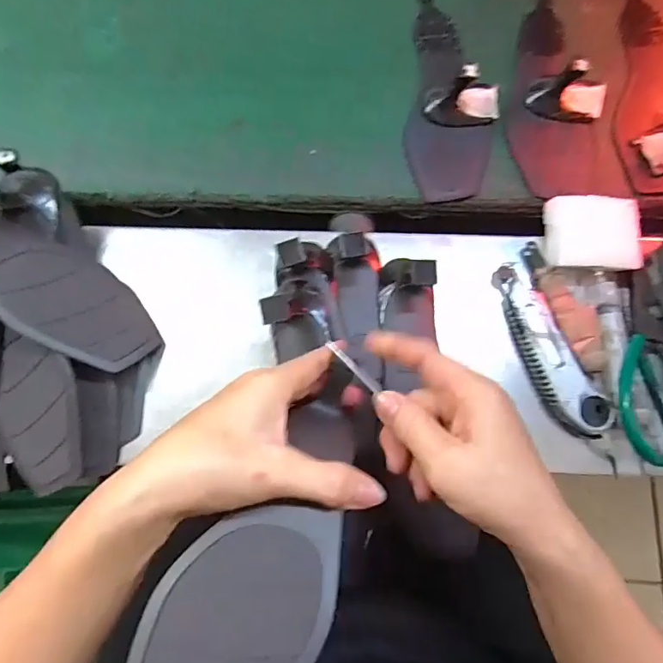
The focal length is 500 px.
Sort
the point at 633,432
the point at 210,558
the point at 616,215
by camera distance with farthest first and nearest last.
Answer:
1. the point at 616,215
2. the point at 633,432
3. the point at 210,558

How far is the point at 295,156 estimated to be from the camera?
0.49 metres

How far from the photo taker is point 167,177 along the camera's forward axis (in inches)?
18.62

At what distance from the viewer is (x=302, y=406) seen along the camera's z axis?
12.99 inches

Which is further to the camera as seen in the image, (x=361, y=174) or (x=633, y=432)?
(x=361, y=174)

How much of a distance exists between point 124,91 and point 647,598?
1.30m

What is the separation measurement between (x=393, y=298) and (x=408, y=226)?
0.09 metres

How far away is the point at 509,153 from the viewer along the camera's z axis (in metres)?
0.47

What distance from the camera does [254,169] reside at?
1.597 ft

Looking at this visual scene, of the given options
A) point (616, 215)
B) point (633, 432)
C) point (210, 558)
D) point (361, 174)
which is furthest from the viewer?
point (361, 174)

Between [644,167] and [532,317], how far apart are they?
208mm

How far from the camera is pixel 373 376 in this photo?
38.8 cm

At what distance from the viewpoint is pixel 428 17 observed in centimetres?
50.1

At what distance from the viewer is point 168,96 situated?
0.48 m

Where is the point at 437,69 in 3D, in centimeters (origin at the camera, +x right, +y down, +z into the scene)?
(10.6, -26.0, 49.1)

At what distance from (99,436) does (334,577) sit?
227 mm

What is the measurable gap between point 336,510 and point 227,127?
0.38 m

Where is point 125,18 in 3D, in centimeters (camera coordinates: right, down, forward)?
(-20.4, -31.2, 50.6)

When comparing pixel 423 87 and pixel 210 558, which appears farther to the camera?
pixel 423 87

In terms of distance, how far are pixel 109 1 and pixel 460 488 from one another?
56.6 centimetres

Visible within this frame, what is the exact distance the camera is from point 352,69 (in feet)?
1.64

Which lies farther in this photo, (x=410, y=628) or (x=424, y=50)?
(x=424, y=50)

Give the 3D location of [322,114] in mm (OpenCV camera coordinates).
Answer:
(-8, -215, 495)
